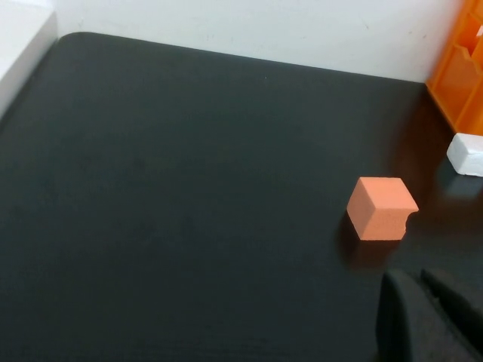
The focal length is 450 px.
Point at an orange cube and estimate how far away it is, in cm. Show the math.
Position in the image: (381, 203)
Opposite edges: (347, 208), (417, 208)
Size in pixels = 417 - 347 = 70 px
Actual size ≈ 5.9 cm
Distance = focal length · actual size / size in pixels = 450 · 5.9 / 70 = 37.9 cm
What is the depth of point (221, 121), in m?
0.491
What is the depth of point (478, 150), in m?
0.472
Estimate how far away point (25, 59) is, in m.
0.499
